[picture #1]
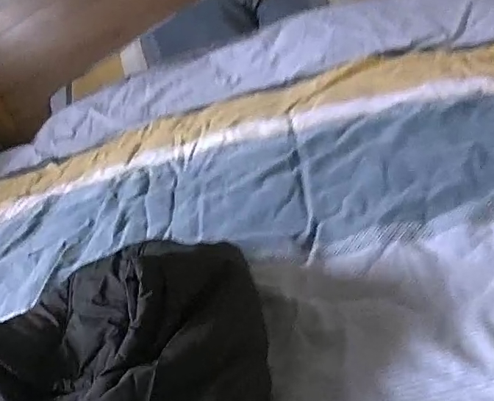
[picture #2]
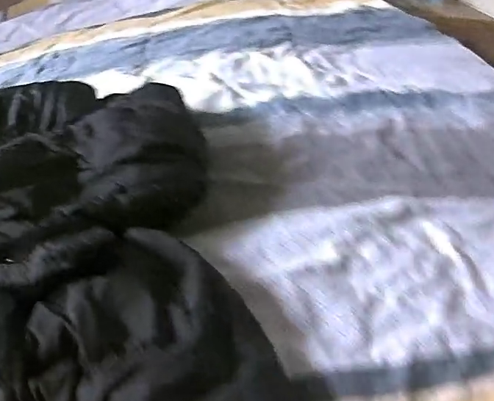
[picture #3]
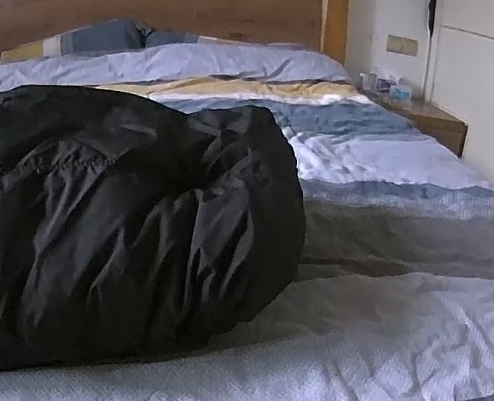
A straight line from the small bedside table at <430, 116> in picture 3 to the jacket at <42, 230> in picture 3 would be 183.5cm long.
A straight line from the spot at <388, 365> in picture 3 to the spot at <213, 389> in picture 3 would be 15.8cm long.
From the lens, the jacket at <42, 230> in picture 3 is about 32.0cm away.
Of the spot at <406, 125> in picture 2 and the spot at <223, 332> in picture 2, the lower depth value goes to the spot at <223, 332> in picture 2.
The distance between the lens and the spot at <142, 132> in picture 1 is 101.6cm.
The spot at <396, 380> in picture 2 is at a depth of 28.3cm.
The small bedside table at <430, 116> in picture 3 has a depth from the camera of 183.8cm.
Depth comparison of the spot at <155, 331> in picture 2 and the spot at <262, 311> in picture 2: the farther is the spot at <262, 311> in picture 2.
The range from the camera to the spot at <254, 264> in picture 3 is 33.9cm.
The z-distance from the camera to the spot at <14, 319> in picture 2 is 29.1cm.
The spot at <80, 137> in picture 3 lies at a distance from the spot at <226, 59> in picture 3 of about 126.3cm.
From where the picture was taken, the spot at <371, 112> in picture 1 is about 72.7cm away.
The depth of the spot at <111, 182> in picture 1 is 81.8cm.
